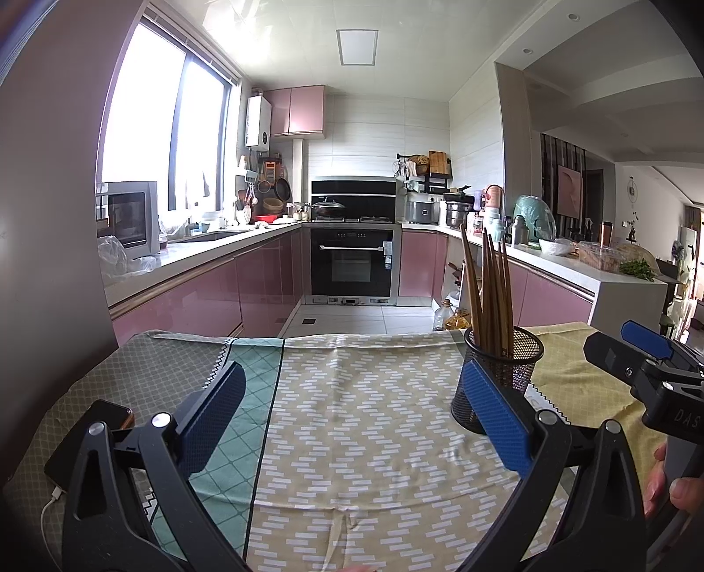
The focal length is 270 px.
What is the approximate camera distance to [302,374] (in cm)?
33.9

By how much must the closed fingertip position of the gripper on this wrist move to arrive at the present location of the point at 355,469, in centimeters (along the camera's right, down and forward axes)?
(0.2, 12.9, 7.0)

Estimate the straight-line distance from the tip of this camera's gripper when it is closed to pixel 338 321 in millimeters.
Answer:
2133

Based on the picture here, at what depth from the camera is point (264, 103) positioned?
82.79 inches

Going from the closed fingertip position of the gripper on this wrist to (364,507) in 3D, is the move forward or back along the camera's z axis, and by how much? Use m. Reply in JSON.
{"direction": "forward", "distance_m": 0.030}

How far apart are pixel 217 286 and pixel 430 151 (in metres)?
2.663

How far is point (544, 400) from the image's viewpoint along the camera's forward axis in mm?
263

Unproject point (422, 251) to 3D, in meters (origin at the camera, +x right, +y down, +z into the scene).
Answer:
(0.626, -0.311, 2.414)

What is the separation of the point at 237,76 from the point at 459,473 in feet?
9.158

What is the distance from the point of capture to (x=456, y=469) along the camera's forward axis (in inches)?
7.59

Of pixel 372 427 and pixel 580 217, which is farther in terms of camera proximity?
pixel 580 217

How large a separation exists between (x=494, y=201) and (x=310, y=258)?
162.6cm

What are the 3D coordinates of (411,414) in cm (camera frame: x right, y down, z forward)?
(6.5, 14.4, 27.4)

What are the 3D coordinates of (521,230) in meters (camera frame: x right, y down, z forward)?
(0.912, -0.295, 1.249)

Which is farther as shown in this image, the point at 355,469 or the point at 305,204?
the point at 305,204

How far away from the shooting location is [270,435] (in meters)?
0.235

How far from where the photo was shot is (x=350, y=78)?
2.096m

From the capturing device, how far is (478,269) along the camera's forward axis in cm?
164.0

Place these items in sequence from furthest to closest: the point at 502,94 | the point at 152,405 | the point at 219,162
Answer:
the point at 219,162, the point at 502,94, the point at 152,405

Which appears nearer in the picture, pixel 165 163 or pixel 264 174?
pixel 165 163

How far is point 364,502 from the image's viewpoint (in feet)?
0.543

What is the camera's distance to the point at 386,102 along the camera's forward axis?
2.510 meters

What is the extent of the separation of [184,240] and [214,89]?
1.471 metres

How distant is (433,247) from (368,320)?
2.947 feet

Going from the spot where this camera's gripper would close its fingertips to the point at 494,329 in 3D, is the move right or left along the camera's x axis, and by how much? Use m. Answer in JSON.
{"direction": "right", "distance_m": 0.154}

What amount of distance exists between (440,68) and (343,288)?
2290 mm

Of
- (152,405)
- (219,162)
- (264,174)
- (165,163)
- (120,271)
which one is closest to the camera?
(152,405)
